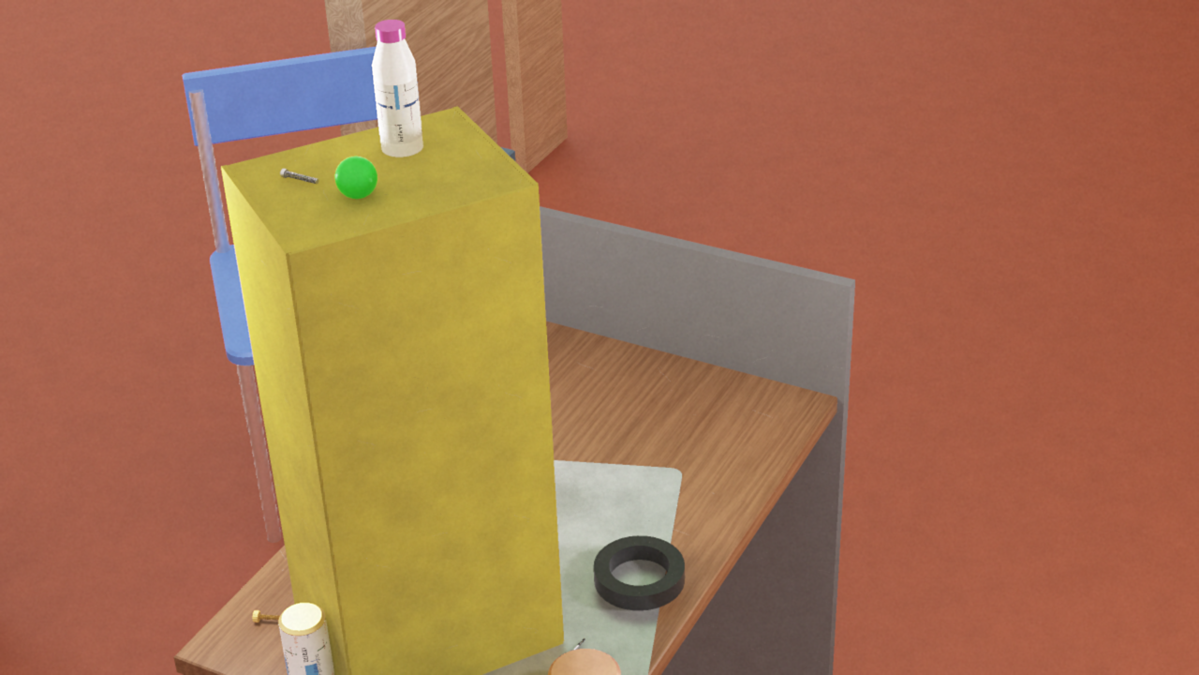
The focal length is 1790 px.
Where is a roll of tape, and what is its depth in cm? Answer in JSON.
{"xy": [642, 592], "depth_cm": 221.4}
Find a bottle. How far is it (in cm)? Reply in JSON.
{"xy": [396, 91], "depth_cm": 184.4}
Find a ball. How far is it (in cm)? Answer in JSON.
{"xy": [356, 177], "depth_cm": 178.6}
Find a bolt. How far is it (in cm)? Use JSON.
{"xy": [298, 176], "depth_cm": 184.5}
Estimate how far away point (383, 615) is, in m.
2.016
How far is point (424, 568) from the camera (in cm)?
201.0
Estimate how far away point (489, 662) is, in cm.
213.3
